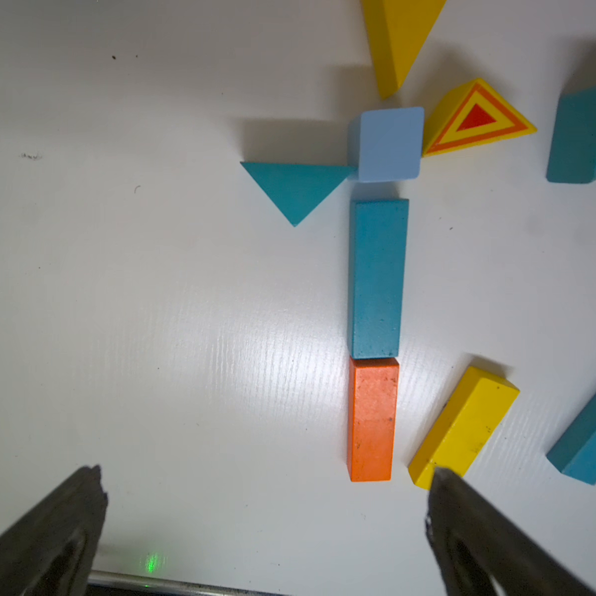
Prompt: Would the gripper have to move left or right to meet the small wedge-shaped building block near (483, 396)?
Response: Right

Prompt: Along the gripper's pointing direction, would the small wedge-shaped building block near (483, 396) lie beyond a 200 mm advance? (yes/no)
Response: No

